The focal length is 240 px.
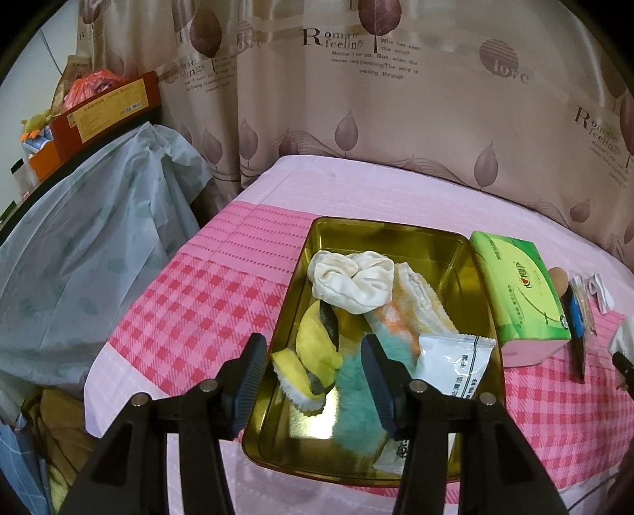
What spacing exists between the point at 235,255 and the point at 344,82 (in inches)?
14.82

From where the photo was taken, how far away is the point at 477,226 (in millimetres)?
318

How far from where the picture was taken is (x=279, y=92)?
40.5 cm

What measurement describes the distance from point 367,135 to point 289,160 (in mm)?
180

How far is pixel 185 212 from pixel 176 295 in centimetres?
57.5

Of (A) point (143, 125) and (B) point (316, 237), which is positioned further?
(A) point (143, 125)

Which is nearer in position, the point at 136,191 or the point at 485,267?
the point at 485,267

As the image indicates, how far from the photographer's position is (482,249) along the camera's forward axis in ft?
0.656

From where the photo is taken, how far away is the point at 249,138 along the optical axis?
43.4 centimetres

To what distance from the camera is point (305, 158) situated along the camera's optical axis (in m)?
0.493

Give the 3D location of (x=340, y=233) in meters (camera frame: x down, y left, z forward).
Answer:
(-0.043, -0.032, 0.267)

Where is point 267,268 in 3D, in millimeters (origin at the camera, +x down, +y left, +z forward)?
(-4, 52, 279)

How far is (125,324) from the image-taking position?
0.749 ft

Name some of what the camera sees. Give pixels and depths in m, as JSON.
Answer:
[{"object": "green tissue box", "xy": [519, 293], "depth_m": 0.154}, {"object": "yellow-white towel", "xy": [420, 301], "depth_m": 0.181}, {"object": "white packet", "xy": [452, 365], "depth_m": 0.135}, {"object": "cream scrunchie", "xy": [351, 282], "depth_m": 0.181}, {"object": "yellow cloth", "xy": [317, 337], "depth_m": 0.164}, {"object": "gold tin tray", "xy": [396, 229], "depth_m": 0.250}]

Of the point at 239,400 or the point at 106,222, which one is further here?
the point at 106,222

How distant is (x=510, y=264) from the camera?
17.6 centimetres

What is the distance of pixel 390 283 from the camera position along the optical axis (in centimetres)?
19.4

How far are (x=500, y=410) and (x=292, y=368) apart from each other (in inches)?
4.88
